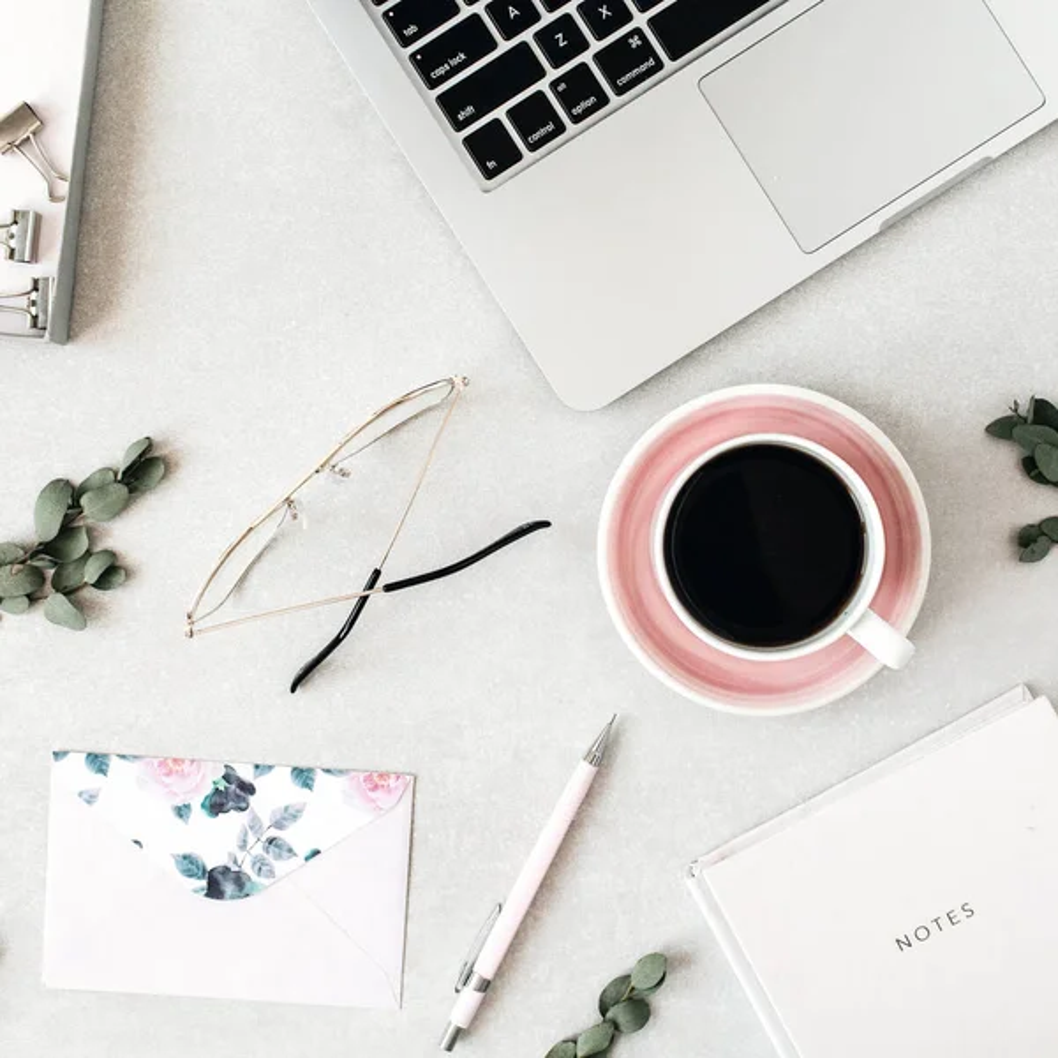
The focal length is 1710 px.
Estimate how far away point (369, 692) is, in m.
0.67
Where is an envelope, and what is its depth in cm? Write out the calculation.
Pixel: (228, 880)
Edges: (48, 866), (404, 894)
Apparent span = √((404 − 48)² + (894 − 866)²) = 357 px
Actual span ≈ 13.9 cm
Depth = focal length × actual span / apparent span = 1710 × 13.9 / 357 = 66.6 cm
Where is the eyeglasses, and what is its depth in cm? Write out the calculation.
Pixel: (339, 528)
Edges: (191, 637), (466, 387)
Apparent span = √((466 − 191)² + (637 − 387)²) = 372 px
Actual span ≈ 14.5 cm
Depth = focal length × actual span / apparent span = 1710 × 14.5 / 372 = 66.7 cm
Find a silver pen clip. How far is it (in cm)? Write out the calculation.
Pixel: (476, 949)
Edges: (457, 993), (499, 903)
Apparent span = √((499 − 457)² + (993 − 903)²) = 99 px
Actual span ≈ 3.8 cm
Depth = focal length × actual span / apparent span = 1710 × 3.8 / 99 = 65.6 cm
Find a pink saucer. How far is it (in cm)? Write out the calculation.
Pixel: (644, 584)
Edges: (672, 686), (841, 404)
Apparent span = √((841 − 672)² + (686 − 404)²) = 329 px
Actual span ≈ 12.2 cm
Depth = focal length × actual span / apparent span = 1710 × 12.2 / 329 = 63.4 cm
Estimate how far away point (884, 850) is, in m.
0.64
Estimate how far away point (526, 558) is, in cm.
66.2
